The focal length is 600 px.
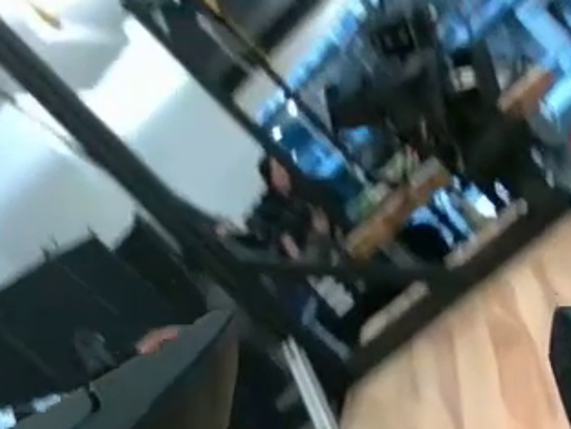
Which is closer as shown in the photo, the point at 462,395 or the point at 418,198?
the point at 462,395

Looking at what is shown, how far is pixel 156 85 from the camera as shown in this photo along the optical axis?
398.7 cm

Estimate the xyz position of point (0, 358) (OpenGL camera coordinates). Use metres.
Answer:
(-1.119, -0.572, -2.467)

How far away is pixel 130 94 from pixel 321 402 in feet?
11.72

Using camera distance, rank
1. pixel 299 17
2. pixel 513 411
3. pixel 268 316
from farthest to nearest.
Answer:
pixel 299 17, pixel 268 316, pixel 513 411

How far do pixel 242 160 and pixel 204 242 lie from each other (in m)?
3.13

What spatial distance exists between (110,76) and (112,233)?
102.0 cm

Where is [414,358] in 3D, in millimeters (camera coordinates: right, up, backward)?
(158, -175, -713)

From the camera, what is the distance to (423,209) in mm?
1830

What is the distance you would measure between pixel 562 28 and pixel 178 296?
9.901 ft

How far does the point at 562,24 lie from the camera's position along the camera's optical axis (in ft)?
12.60

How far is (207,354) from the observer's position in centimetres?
9.0

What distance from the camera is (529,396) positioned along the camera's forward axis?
0.46 m

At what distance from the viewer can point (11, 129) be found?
12.398 feet

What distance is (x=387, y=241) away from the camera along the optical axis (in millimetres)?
1833

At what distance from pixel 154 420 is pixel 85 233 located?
3.90 m

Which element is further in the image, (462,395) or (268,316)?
(268,316)

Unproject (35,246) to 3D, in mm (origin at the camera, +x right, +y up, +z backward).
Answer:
(-1463, -194, -3697)

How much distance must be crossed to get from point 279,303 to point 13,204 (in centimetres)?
330.6

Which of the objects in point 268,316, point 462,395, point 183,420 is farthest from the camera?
point 268,316

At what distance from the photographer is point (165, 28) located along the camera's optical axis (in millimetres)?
2245

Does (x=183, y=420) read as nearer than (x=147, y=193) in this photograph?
Yes

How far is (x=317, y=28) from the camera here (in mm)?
4252
